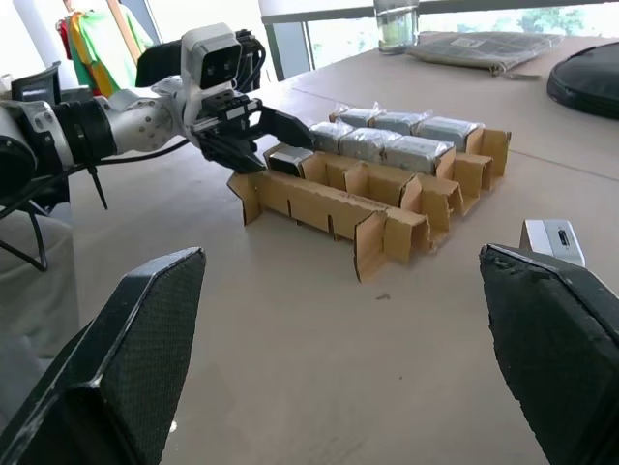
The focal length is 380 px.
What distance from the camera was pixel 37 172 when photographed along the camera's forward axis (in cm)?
32.9

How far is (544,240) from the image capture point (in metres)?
0.200

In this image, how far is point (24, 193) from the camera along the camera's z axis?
1.073 ft

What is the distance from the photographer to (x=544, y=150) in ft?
1.101

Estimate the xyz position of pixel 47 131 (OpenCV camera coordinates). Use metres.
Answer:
(-0.219, -0.086, 0.321)

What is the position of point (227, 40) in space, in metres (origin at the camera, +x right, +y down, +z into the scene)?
(-0.065, -0.159, 0.316)

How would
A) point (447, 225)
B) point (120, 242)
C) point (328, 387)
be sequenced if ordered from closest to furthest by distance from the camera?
point (328, 387) → point (447, 225) → point (120, 242)

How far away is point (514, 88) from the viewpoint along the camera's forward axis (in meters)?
0.474

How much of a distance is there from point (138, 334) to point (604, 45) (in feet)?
1.924

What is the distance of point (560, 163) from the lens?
31.4 centimetres

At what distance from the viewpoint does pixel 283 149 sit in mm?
334

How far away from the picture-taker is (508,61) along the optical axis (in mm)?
500

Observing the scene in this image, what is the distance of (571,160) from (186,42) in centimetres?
33.4

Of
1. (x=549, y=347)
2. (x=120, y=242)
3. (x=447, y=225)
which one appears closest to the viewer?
(x=549, y=347)

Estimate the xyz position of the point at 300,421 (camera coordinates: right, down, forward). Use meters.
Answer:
(-0.003, 0.091, 0.182)

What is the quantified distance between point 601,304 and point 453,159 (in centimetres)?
23.7

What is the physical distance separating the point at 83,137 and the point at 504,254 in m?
0.363

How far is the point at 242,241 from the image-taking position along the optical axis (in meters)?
0.319

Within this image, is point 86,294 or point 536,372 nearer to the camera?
point 536,372

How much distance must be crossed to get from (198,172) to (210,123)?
126 mm

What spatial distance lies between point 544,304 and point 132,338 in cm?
7.4

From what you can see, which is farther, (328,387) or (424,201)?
(424,201)

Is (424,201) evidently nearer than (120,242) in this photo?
Yes
